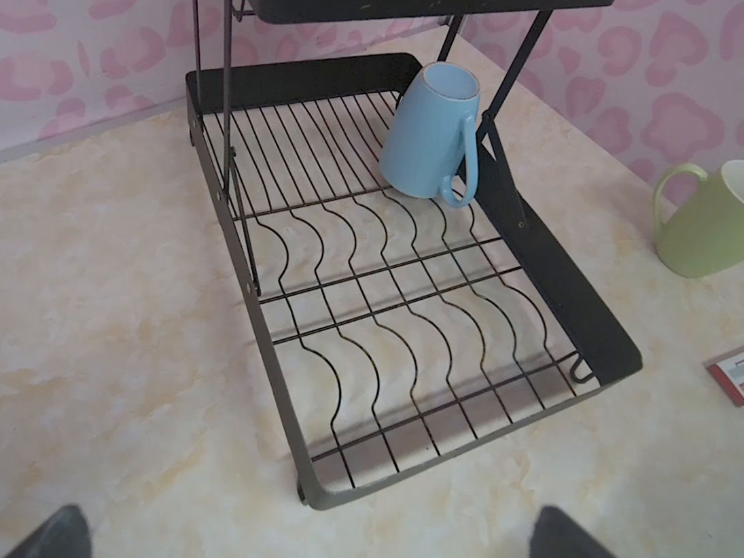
How much should the claw move across and up or down to aim at the light blue mug?
Answer: 4.7 inches to the right, 0.1 inches up
To get my fingers lined up with the dish rack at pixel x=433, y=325, which way and how far do I move sideways?
Answer: 4.5 inches to the right
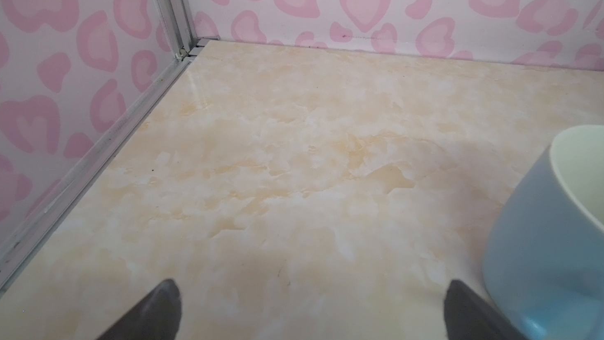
How much should the claw move across and up or down to aim at the light blue mug?
Answer: 4.6 inches to the right, 0.0 inches up
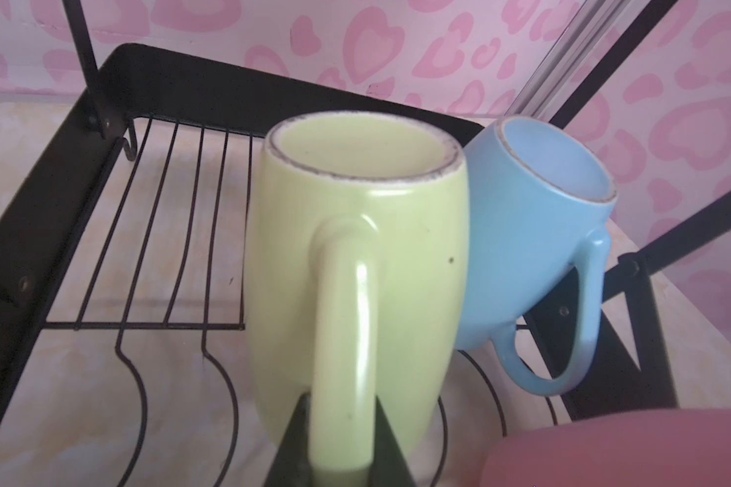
How much should the claw move across and up or down to aim at the yellow-green mug at pixel x=360, y=211?
Answer: 0.2 inches to the right, 2.2 inches up
